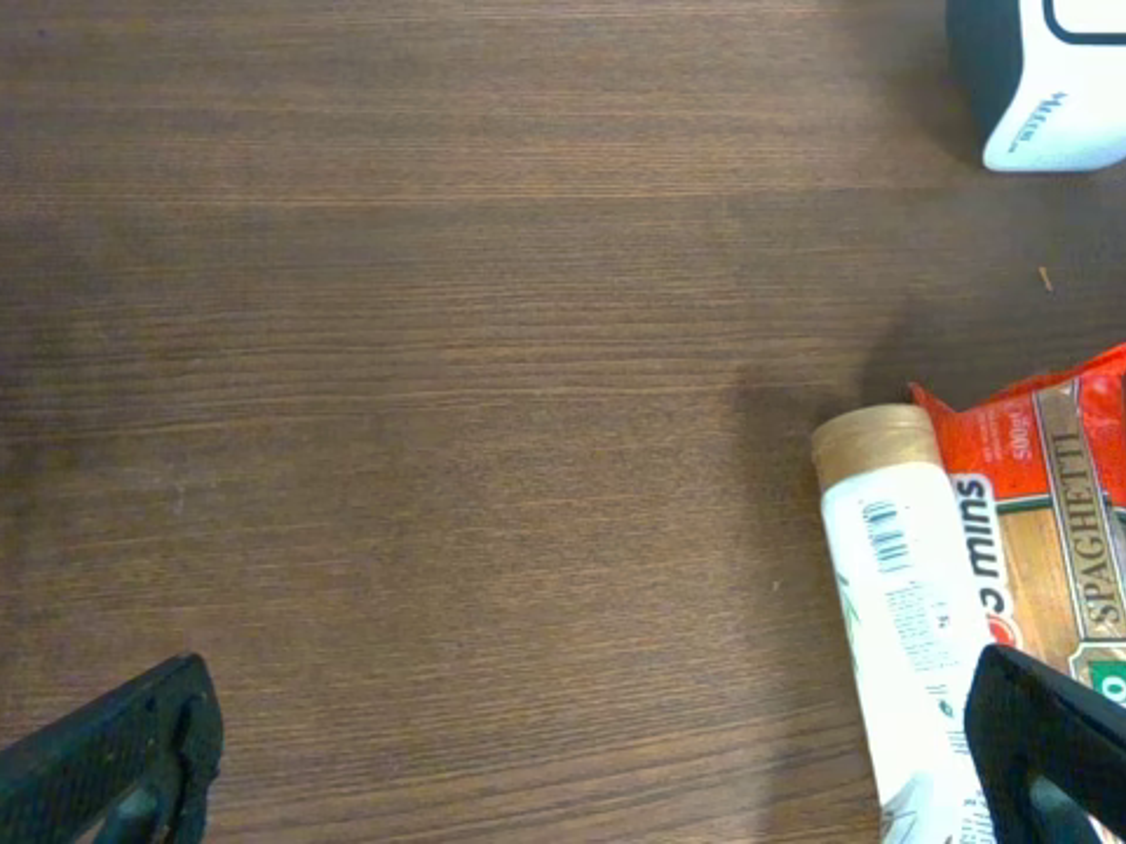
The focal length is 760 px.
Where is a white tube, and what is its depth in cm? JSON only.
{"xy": [916, 624], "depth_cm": 27.2}
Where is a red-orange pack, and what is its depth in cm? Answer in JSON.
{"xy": [1035, 444], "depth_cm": 29.4}
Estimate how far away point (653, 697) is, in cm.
29.3
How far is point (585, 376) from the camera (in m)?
0.34
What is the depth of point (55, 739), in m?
0.07
